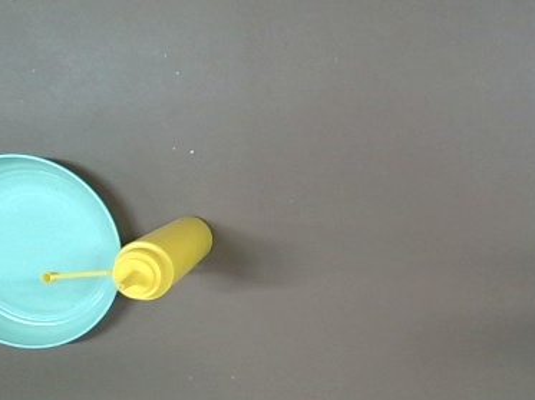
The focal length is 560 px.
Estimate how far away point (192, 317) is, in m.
0.585
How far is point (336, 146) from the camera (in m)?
0.551
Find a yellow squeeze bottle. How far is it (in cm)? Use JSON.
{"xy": [154, 261], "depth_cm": 42.3}
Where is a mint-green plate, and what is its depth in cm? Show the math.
Location: (15, 218)
Endpoints: (22, 155), (22, 346)
Span in the image = 346 − 155 = 191 px
Physical span ≈ 19.6 cm
Distance from the camera = focal length × physical span ÷ span in the image = 560 × 19.6 ÷ 191 = 57.5 cm
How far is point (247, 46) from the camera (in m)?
0.536
